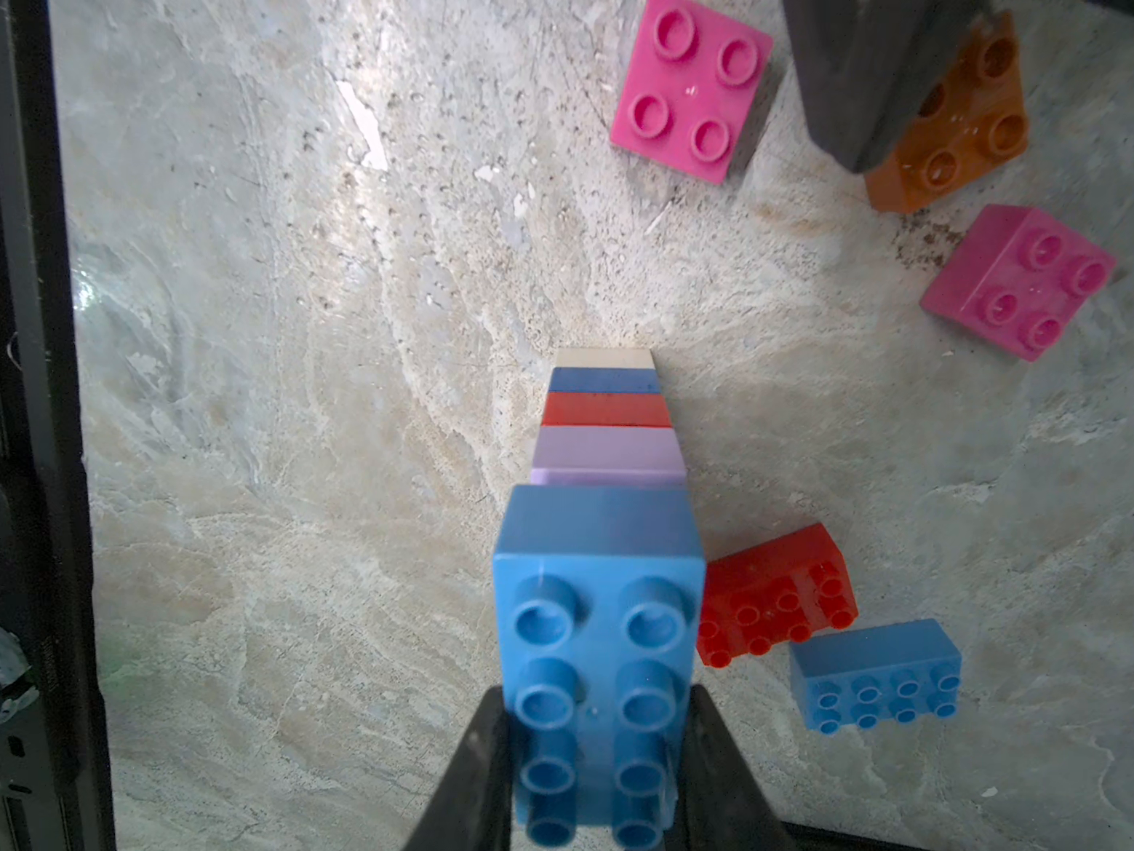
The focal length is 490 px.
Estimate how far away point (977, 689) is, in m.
0.23
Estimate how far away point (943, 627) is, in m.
0.22
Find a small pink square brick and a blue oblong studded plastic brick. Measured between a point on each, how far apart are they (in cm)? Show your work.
Small pink square brick: at (1023, 271), depth ~ 13.8 cm
Blue oblong studded plastic brick: at (596, 559), depth ~ 7.5 cm
Difference across the image ~ 13.5 cm
Depth difference = 13.8 - 7.5 = 6.3 cm
Straight-line distance = sqrt(difference across the image**2 + depth difference**2) = sqrt(13.5**2 + 6.3**2) = 14.9 cm
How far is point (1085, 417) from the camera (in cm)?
17.4
